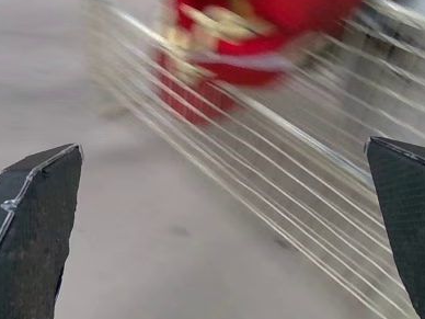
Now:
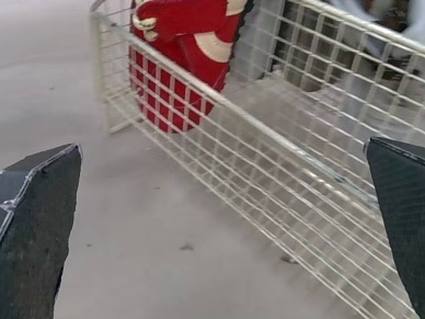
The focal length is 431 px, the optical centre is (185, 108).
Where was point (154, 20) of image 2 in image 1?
moved
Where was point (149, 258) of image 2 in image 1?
[143, 241]
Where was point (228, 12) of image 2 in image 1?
moved
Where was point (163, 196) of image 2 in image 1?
[158, 179]
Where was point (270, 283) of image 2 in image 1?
[265, 267]
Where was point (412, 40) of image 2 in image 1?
[414, 14]
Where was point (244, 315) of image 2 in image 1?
[239, 299]
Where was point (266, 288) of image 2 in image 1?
[262, 272]
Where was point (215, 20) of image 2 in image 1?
moved
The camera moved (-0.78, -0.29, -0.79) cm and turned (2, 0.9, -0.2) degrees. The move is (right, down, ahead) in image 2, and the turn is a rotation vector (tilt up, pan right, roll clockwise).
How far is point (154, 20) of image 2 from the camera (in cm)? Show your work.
In image 1: it moved, so can't triangulate
Estimated depth: about 23.4 cm
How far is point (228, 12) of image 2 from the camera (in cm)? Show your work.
In image 1: it moved, so can't triangulate
Estimated depth: about 24.3 cm
